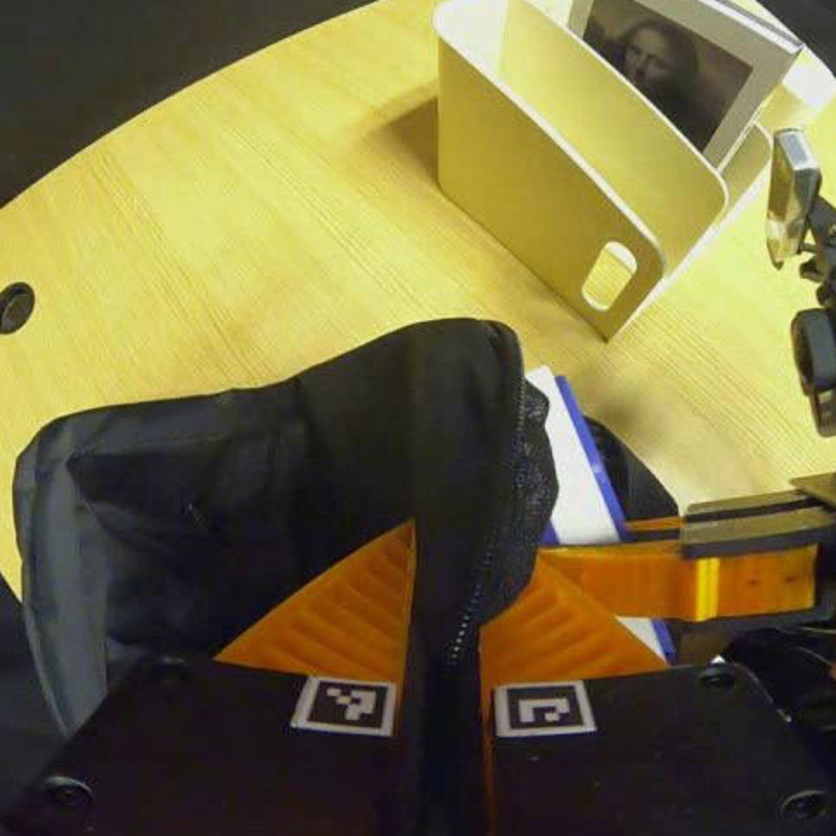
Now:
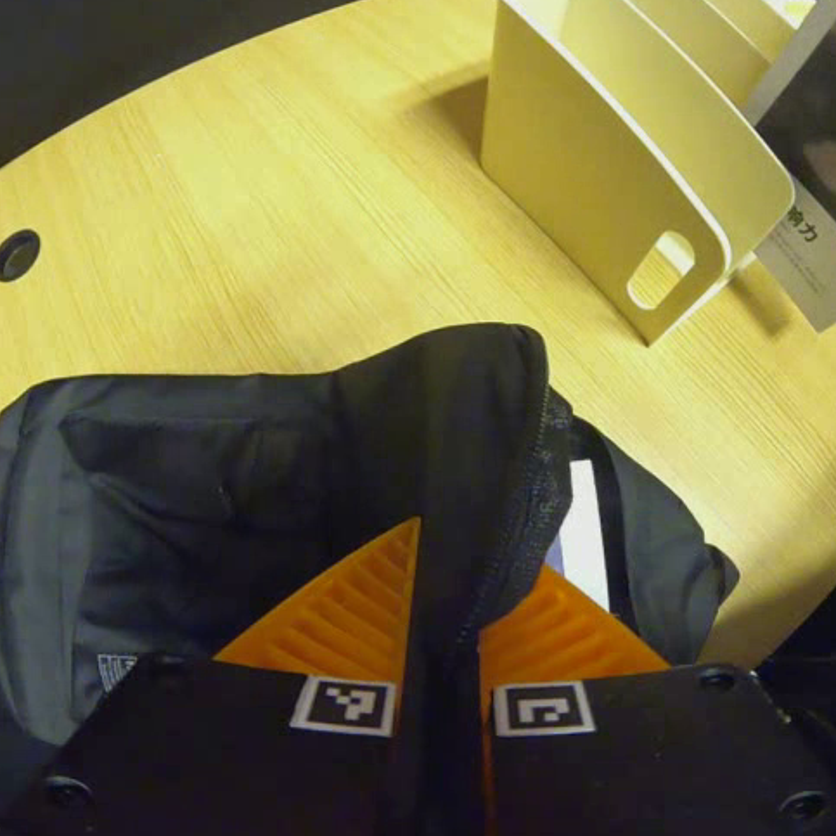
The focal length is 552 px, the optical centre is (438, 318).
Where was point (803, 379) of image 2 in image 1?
[758, 359]
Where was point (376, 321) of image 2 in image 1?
[355, 341]
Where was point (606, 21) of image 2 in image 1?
[542, 50]
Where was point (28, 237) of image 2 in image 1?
[21, 289]
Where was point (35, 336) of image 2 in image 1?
[40, 381]
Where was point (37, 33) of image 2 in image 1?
[6, 90]
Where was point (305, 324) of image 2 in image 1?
[287, 345]
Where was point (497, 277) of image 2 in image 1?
[461, 291]
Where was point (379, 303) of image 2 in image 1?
[357, 325]
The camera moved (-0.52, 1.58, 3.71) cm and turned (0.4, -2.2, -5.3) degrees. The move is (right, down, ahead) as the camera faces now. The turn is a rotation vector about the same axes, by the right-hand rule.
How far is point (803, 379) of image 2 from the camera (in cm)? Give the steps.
Same point in image 1: (758, 359)
Lens distortion: too large to triangulate
Depth ~ 37.9 cm
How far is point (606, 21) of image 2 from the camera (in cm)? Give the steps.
Same point in image 1: (542, 50)
Lens distortion: too large to triangulate
Depth ~ 32.5 cm
